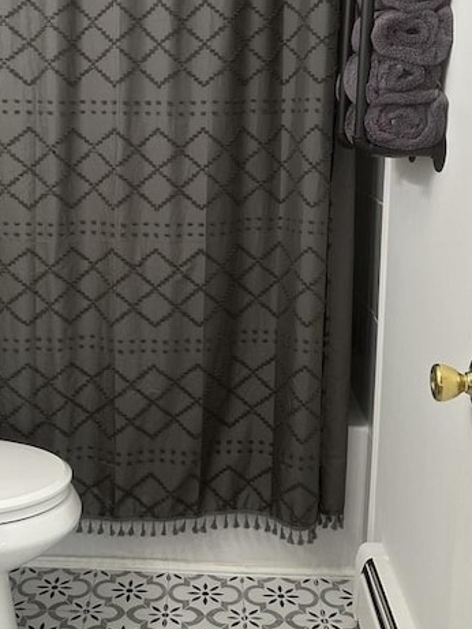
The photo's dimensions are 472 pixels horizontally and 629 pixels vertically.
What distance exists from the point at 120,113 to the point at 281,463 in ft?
3.18

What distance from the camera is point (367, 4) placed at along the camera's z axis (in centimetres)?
160

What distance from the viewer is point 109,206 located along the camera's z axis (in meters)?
2.11

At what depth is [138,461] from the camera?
225 cm

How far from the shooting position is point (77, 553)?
7.78 ft

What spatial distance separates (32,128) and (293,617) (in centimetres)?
135

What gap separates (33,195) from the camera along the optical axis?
2.09 m

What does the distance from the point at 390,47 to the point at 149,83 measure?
67 cm

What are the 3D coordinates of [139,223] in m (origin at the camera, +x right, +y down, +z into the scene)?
(-0.24, -0.23, 2.11)

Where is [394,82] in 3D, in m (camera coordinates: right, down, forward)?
(0.30, -0.44, 1.61)

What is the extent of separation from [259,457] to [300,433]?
15cm

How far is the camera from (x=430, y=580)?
66.3 inches

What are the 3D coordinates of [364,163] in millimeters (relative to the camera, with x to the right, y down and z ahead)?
(343, -403, 2280)

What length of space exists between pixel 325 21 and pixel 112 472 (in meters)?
1.25

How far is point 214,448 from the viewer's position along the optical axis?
2.28m

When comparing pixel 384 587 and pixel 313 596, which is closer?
pixel 384 587

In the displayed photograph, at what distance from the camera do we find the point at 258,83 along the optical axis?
6.73 feet

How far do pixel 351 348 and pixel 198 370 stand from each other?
43 centimetres

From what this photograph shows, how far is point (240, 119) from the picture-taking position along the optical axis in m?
2.08
